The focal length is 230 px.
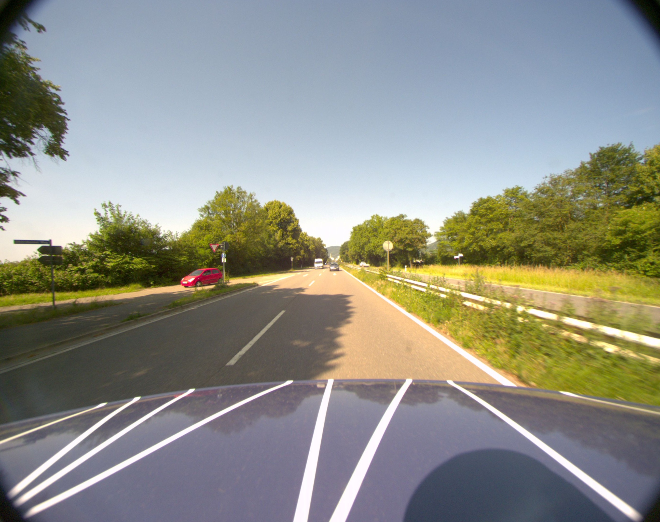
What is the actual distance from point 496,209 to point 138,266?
44.1 metres

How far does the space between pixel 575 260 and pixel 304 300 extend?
3366 centimetres

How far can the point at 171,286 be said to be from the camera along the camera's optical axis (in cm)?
2183

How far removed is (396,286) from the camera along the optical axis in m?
11.2

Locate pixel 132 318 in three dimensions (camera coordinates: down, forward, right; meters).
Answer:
(1.82, 7.68, -6.59)

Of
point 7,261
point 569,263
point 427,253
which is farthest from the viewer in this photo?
point 427,253

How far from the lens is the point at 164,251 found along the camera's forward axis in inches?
929

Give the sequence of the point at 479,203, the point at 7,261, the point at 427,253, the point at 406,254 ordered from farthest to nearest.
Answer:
the point at 427,253
the point at 406,254
the point at 479,203
the point at 7,261

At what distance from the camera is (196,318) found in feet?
24.8

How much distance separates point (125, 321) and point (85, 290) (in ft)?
52.8

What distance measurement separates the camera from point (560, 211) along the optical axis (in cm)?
2387

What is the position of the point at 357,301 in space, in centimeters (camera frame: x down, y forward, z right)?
(157, 953, 108)

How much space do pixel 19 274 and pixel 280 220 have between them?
42.4 m

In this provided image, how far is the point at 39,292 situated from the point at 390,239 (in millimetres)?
54861

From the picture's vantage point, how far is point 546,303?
31.0 feet

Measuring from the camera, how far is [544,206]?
2806 centimetres

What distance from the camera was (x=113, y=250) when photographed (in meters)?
19.5

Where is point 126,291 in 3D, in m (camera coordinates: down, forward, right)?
(2.15, 17.56, -15.53)

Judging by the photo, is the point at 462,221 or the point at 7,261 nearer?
the point at 7,261

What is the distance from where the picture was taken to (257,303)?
10.1m

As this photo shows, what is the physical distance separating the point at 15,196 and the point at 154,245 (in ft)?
50.4

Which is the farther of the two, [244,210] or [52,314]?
[244,210]

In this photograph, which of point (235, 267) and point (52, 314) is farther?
point (235, 267)
